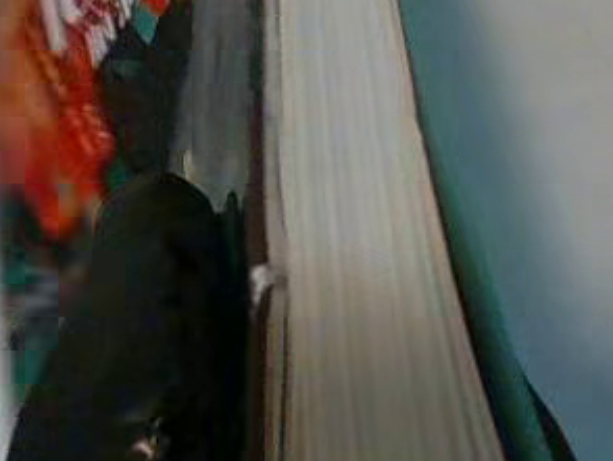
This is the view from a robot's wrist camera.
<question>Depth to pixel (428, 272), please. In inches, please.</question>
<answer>3.0 in</answer>
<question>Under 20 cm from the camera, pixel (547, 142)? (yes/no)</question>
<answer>Yes</answer>
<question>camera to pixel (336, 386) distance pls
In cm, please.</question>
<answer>7.2 cm</answer>
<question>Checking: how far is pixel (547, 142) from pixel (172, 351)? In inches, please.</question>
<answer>3.8 in</answer>
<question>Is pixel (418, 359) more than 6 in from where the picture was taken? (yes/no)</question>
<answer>No</answer>
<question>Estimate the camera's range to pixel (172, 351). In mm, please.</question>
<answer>67 mm</answer>
